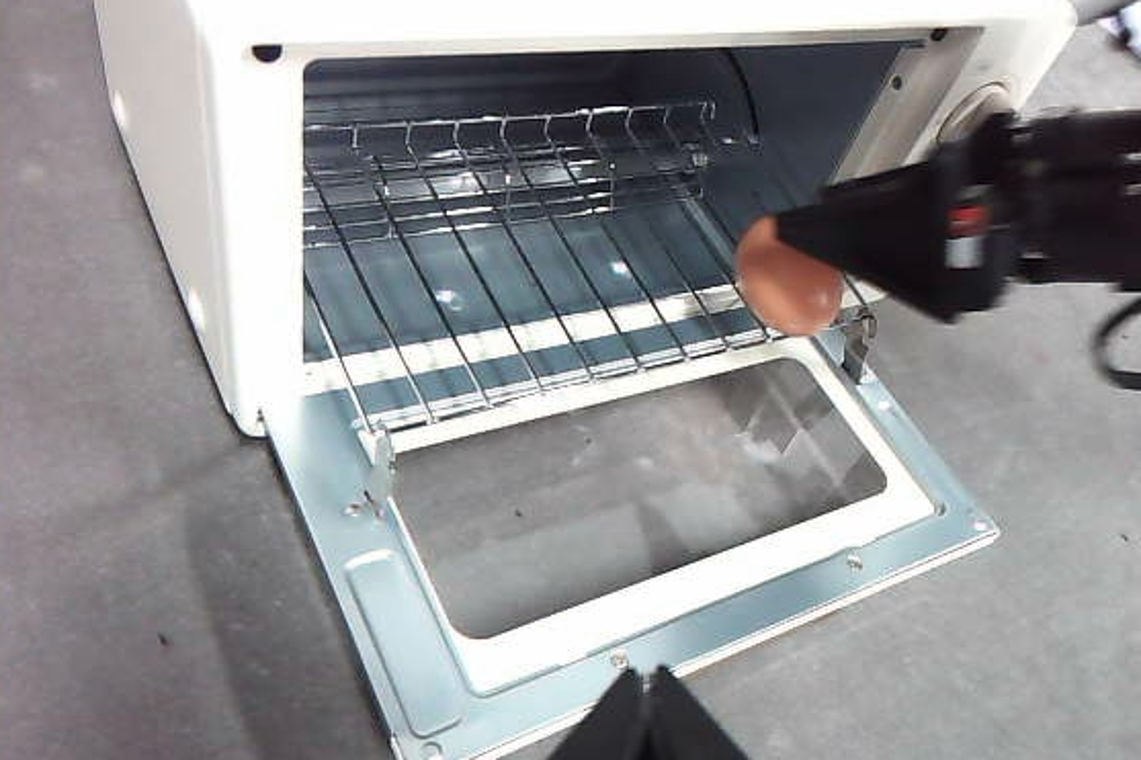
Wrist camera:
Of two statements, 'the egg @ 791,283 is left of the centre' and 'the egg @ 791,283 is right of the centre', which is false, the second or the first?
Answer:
The first.
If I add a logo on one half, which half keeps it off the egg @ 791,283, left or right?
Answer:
Left.
